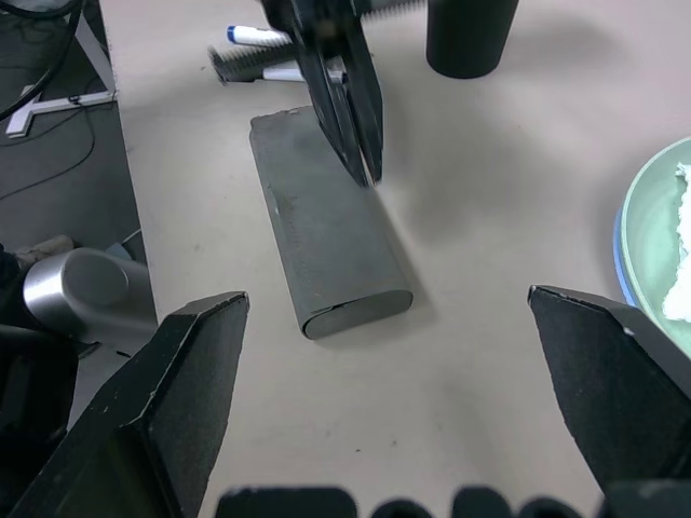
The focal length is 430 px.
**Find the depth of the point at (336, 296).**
21.0cm

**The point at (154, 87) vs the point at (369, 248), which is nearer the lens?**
The point at (369, 248)

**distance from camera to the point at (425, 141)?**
29.3cm

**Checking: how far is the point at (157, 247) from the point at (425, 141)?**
19.1cm

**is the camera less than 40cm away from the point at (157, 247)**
Yes

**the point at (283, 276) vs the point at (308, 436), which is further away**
The point at (283, 276)

